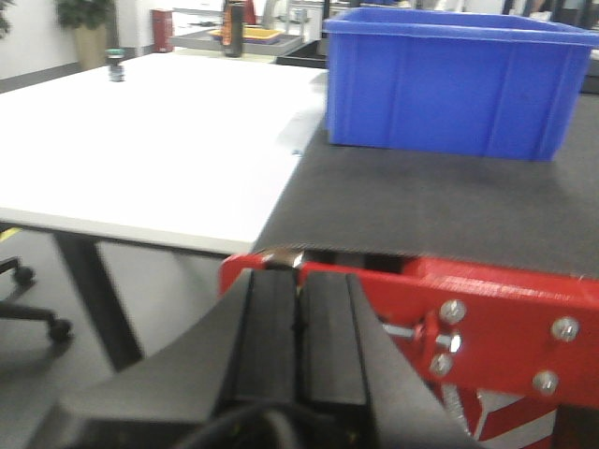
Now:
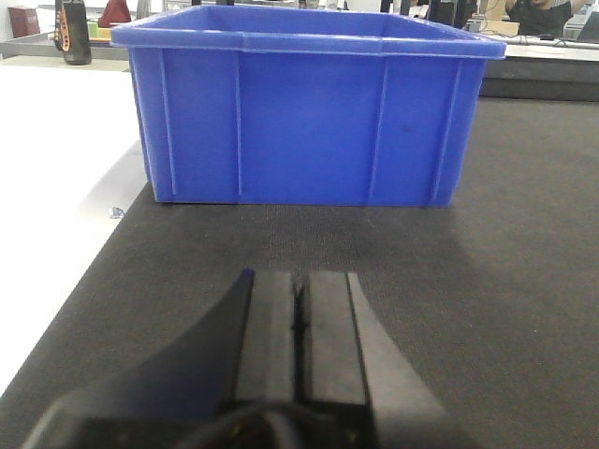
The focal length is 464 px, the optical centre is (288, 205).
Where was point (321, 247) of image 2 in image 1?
[452, 174]
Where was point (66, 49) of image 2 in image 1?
[227, 43]
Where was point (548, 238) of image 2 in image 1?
out of view
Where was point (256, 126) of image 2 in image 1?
[411, 91]
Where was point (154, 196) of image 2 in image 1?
[329, 139]
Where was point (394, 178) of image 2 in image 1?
[510, 135]
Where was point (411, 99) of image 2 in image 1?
[530, 75]
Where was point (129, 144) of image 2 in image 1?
[292, 114]
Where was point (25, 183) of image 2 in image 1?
[233, 130]
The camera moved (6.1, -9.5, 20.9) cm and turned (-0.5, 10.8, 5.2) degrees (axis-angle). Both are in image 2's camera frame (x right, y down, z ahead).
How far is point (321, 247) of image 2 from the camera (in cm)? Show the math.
In image 1: (452, 174)
Lens distortion: small
With the camera's turn undone = (452, 174) rotated by (0.5, -10.8, -5.2) degrees = (355, 161)
Parallax in y = 161 − 247 = -86 px
Pixels from centre = 161 − 205 = -44 px
Depth = (focal length × move down − pixels from centre × move ahead) ÷ parallax = (464 × (-9.5) − (-44) × 20.9) ÷ (-86) = (-4408 − (-919.6)) ÷ (-86) = -3488.4 ÷ (-86) = 40.6 cm
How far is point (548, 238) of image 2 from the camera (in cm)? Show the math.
In image 1: out of view, so can't triangulate
Estimated depth ≈ 44.6 cm
